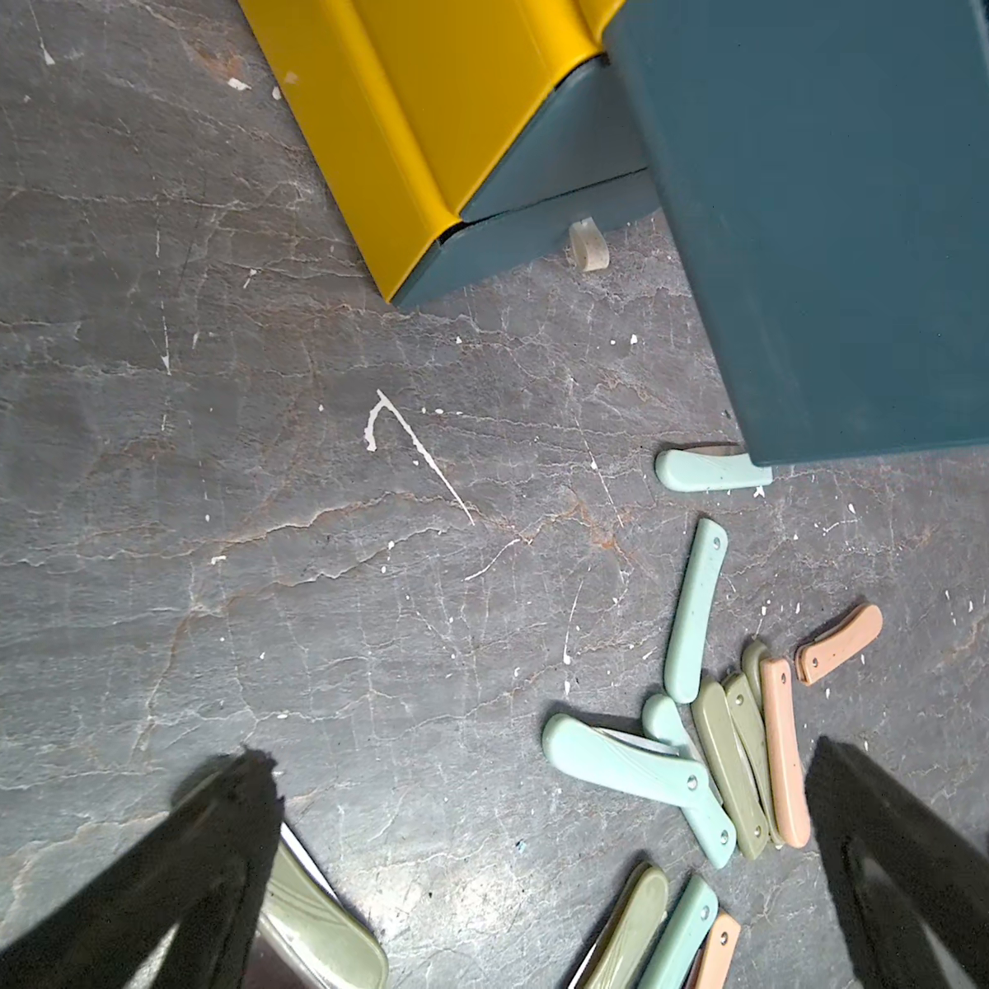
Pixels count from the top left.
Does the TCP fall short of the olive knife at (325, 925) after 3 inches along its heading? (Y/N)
N

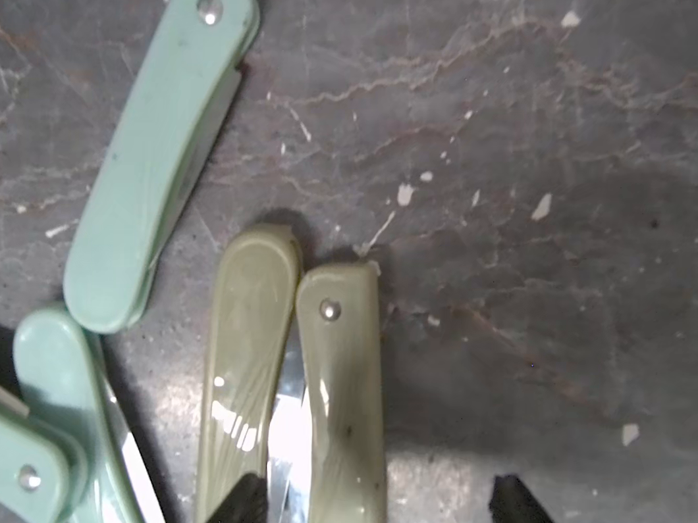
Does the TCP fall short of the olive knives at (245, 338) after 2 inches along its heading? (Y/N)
N

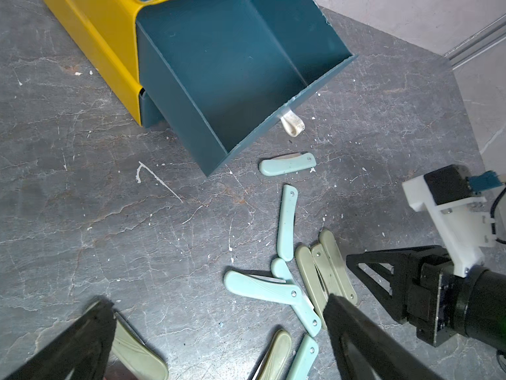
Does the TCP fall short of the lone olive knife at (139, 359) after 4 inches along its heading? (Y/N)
N

